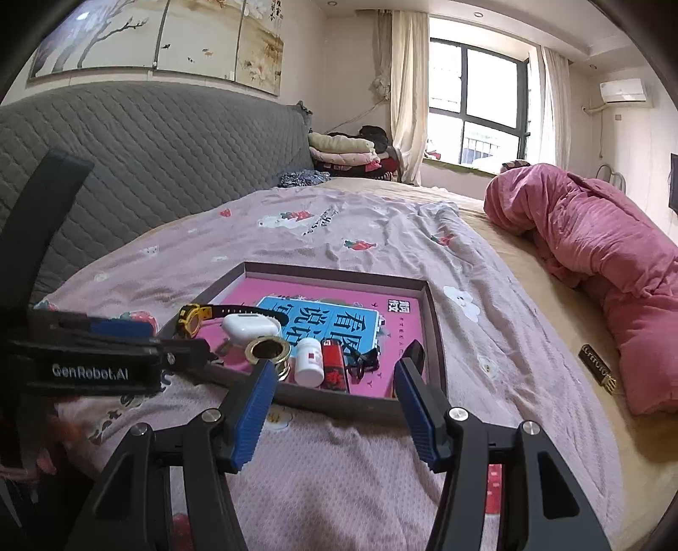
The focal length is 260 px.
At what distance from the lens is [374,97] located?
2.208 m

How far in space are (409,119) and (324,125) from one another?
933 millimetres

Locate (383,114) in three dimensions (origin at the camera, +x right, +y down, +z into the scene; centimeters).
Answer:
(50.4, -198.1, 229.6)

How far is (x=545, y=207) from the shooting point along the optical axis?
576 mm

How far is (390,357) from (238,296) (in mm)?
243

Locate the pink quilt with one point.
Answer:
(601, 262)

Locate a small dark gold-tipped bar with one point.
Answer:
(597, 366)

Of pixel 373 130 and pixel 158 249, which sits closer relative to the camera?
pixel 158 249

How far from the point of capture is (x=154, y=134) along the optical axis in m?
0.574

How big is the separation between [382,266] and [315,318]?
0.216m

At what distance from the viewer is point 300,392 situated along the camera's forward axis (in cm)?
20.4

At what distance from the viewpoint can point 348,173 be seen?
6.001ft

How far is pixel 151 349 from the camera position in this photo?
97 mm

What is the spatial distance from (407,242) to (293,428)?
52.4cm

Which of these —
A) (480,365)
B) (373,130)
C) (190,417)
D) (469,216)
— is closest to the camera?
(190,417)

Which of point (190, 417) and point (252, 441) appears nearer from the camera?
point (252, 441)

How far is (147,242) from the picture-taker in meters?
0.539

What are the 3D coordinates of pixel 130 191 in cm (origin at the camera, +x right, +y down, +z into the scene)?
(-62.4, -31.7, 55.2)

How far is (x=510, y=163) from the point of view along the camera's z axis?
2154mm
